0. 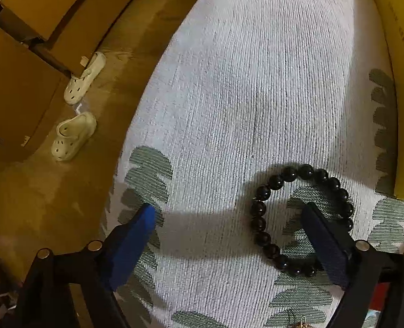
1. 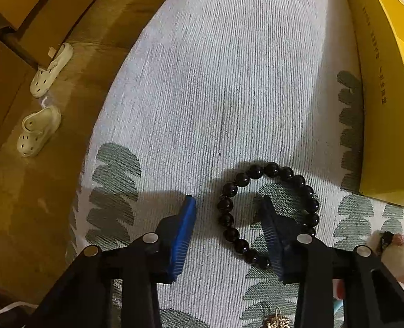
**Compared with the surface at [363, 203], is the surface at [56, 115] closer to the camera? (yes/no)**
No.

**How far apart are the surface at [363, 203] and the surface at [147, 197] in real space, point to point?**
About 6.4 inches.

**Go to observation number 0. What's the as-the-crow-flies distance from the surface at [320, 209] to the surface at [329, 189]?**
About 0.5 inches.

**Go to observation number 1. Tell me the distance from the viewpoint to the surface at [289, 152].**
About 4.8 inches.

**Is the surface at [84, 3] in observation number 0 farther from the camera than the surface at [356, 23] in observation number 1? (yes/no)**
Yes.

